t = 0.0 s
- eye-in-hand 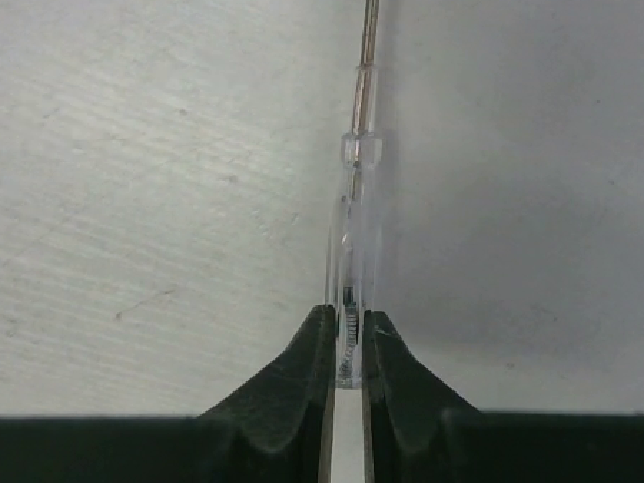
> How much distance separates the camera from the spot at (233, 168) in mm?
Looking through the camera, the spot at (233, 168) is about 148 millimetres away.
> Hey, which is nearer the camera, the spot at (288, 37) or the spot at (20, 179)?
Between the spot at (20, 179) and the spot at (288, 37), the nearer to the camera turns out to be the spot at (288, 37).
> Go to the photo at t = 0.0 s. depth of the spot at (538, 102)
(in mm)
Seen from the camera, the spot at (538, 102) lies at a depth of 134 millimetres.
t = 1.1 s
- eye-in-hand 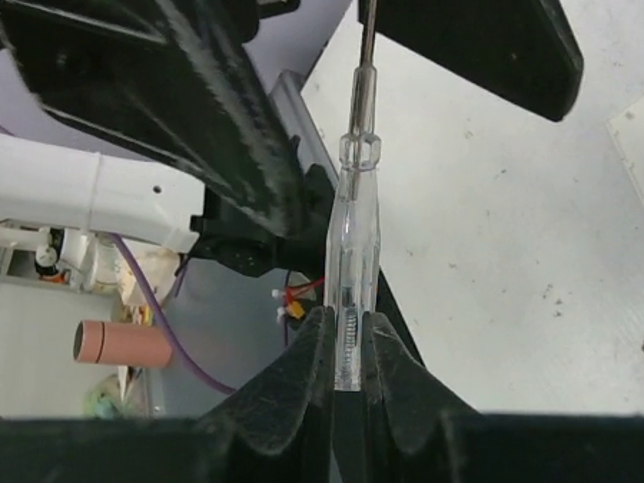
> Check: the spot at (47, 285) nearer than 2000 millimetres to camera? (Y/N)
N
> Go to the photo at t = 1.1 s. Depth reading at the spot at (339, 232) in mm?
From where the picture was taken, the spot at (339, 232) is about 142 millimetres away.
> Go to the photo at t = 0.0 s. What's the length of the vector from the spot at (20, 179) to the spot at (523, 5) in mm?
Taking depth into account, the spot at (20, 179) and the spot at (523, 5) are 134 millimetres apart.
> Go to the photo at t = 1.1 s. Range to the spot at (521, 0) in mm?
From where the picture was taken, the spot at (521, 0) is about 111 millimetres away.
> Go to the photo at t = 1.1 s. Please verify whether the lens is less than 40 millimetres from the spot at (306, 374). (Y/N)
N
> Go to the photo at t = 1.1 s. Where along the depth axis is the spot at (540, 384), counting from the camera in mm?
The spot at (540, 384) appears at a camera distance of 338 millimetres.
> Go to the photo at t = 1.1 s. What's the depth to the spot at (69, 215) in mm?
Measured from the camera, the spot at (69, 215) is 441 millimetres away.
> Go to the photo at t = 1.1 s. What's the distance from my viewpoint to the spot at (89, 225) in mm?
The spot at (89, 225) has a depth from the camera of 453 millimetres.
